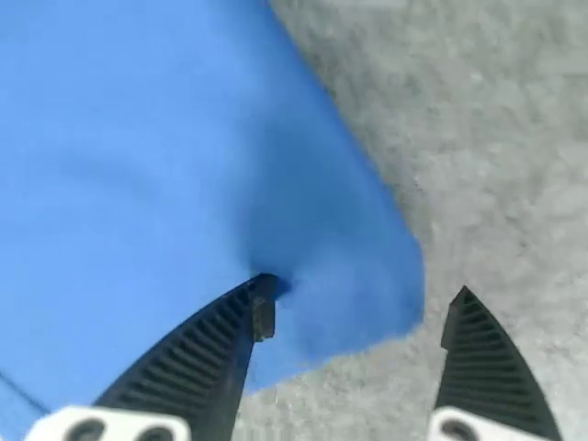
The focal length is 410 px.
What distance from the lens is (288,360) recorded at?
167 millimetres

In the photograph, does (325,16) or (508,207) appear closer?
(325,16)

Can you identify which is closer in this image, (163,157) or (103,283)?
(163,157)

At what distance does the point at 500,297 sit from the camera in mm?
150

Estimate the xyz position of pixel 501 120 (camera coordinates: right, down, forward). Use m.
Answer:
(0.058, -0.029, 0.121)

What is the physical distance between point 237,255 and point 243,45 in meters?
0.07

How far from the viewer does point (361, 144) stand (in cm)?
12.7

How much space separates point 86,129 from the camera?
128mm

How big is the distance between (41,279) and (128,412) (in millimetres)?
104

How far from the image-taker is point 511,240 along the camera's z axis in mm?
139

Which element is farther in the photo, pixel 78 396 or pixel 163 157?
pixel 78 396

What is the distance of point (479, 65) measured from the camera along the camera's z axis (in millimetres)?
115

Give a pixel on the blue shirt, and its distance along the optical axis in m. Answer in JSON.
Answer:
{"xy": [139, 184], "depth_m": 0.135}

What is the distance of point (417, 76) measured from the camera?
0.385 ft

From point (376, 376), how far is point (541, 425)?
0.10m

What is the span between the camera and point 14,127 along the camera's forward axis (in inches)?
5.05

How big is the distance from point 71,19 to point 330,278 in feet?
0.37

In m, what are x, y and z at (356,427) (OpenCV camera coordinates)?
(0.023, 0.091, 0.182)
